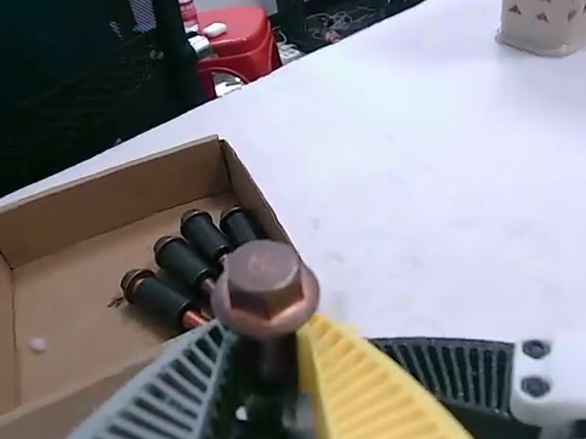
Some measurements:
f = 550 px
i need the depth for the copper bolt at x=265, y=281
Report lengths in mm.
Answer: 112 mm
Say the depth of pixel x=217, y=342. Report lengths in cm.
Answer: 11.8 cm
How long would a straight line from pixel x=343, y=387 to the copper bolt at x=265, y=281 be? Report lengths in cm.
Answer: 2.6 cm
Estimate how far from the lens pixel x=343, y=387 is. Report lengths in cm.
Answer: 10.1 cm
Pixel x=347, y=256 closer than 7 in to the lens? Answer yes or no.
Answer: No
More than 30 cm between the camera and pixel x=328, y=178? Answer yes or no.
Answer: Yes
